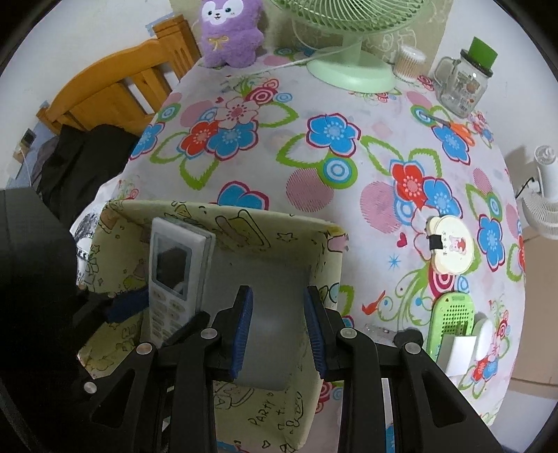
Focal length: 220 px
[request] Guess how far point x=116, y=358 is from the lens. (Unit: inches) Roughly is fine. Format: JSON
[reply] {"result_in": 5}
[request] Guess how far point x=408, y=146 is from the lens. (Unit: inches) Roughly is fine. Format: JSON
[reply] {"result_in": 10}
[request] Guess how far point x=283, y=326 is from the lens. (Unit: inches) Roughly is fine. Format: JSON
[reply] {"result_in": 7}
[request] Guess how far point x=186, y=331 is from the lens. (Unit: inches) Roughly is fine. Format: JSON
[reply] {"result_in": 5}
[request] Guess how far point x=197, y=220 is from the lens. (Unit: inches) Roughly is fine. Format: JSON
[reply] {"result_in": 6}
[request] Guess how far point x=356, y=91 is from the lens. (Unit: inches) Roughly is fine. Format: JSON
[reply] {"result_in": 11}
